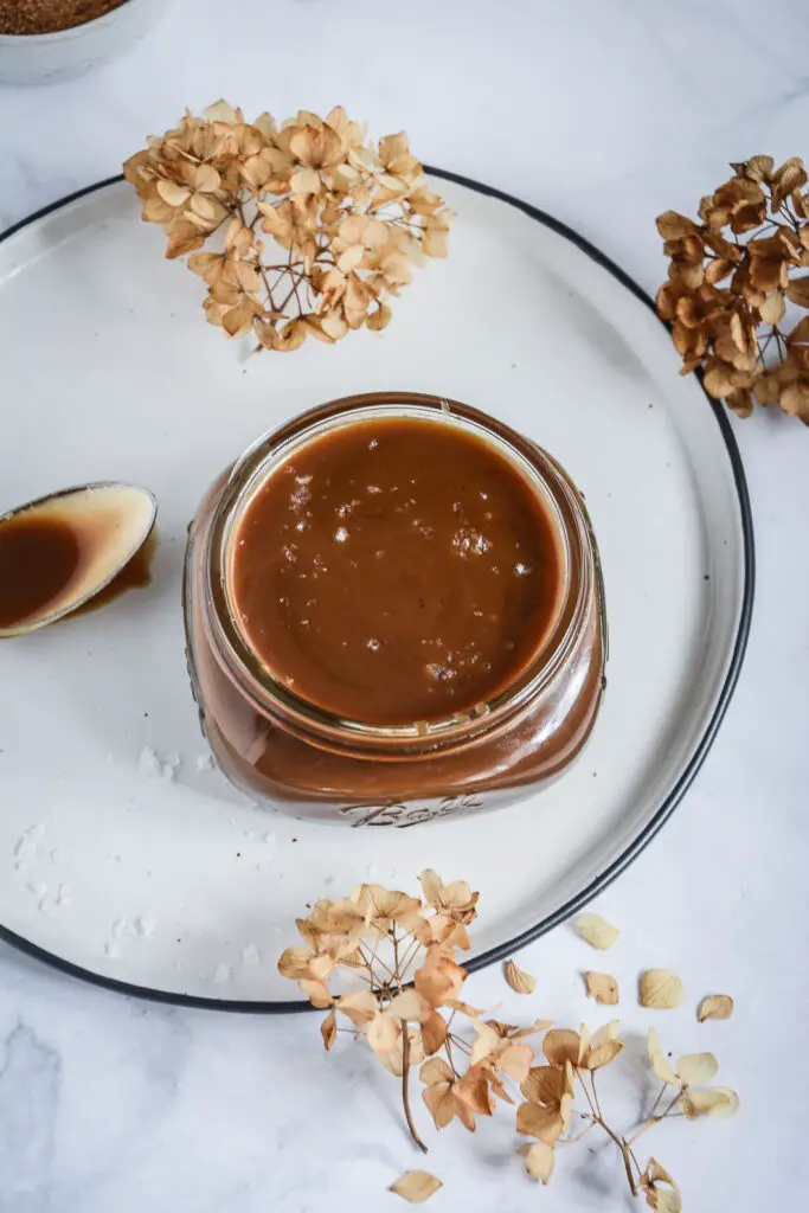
**Question:** Tell me if the dried hydrangea cluster seen at (301, 214) is wider than 10 centimetres. (yes/no)
**Answer:** No.

**Question:** How far off is the jar rim seen at (418, 729) from the glass mason jar seen at (358, 749) (cm)?
**Answer:** ~1.2 centimetres.

**Question:** Tell me the distance between the camera and the jar rim seen at (418, 729). Measure in cm.
**Answer:** ~33.9 centimetres.

**Question:** Looking at the glass mason jar, how wide is it (cm)?
**Answer:** ~7.9 centimetres.

**Question:** Edge to edge, how wide is the jar rim seen at (418, 729) (cm)?
**Answer:** ~7.3 centimetres.

